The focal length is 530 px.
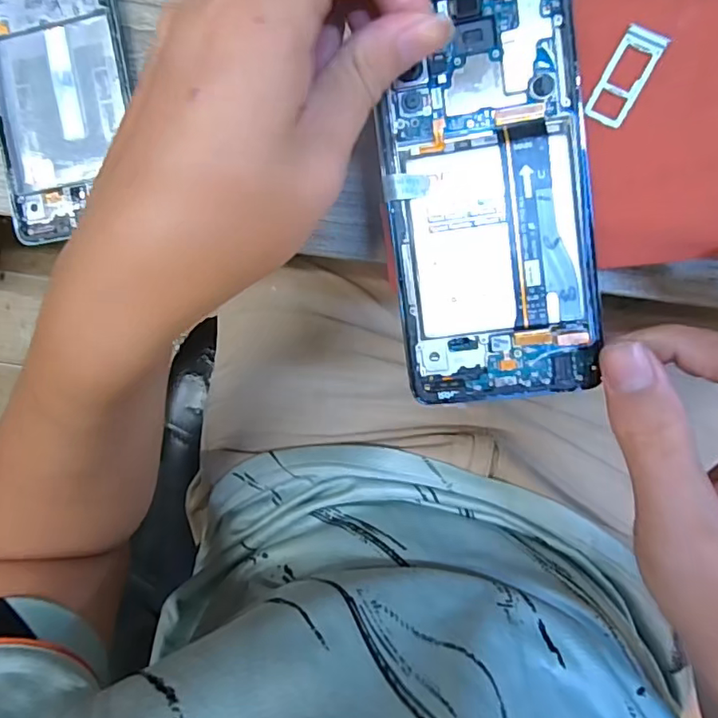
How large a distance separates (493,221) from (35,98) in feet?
0.75

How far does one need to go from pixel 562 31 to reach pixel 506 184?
0.06 meters

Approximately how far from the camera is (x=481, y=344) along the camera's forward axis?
0.736 ft

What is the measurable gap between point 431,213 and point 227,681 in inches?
8.36

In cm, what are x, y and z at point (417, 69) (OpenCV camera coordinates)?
(2.2, -11.2, 20.0)

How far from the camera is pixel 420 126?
205 millimetres

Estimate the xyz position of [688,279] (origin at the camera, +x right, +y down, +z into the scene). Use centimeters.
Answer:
(14.7, -3.8, 26.1)

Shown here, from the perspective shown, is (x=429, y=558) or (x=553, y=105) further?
(x=429, y=558)

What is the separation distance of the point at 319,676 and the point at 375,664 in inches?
1.13

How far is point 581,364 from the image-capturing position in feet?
0.73

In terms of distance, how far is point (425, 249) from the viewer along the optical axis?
214 mm

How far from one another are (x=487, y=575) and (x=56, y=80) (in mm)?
361

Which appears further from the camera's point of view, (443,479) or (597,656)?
(443,479)

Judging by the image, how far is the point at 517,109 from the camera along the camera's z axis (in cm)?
20.3

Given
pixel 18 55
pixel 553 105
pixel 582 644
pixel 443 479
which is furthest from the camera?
pixel 443 479

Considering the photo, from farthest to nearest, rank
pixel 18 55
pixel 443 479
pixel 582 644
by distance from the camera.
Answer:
1. pixel 443 479
2. pixel 582 644
3. pixel 18 55

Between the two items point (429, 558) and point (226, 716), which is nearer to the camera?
point (226, 716)

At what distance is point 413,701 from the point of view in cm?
25.2

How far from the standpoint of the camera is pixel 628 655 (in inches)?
13.40

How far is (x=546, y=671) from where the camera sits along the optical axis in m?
0.31

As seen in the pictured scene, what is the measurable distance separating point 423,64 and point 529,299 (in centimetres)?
9.9

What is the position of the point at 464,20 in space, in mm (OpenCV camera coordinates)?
(39, -129, 197)

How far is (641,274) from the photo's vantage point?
0.27m
